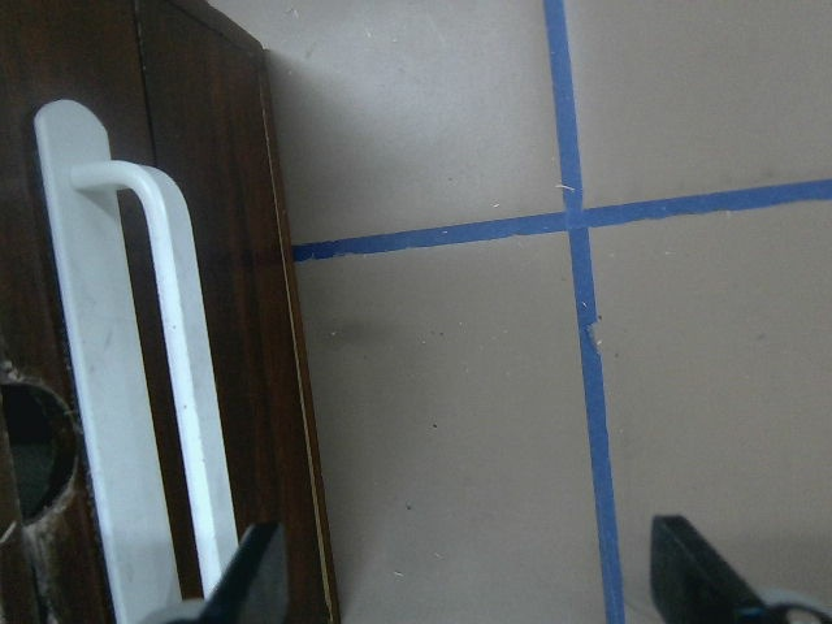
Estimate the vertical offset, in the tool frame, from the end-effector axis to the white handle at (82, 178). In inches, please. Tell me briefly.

Move 3.8 inches up.

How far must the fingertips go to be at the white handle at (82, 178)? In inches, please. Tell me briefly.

Something like 6.2 inches.

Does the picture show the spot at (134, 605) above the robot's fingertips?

No.

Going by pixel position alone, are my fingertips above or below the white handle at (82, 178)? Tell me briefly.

The fingertips appear below the white handle at (82, 178) in the picture.

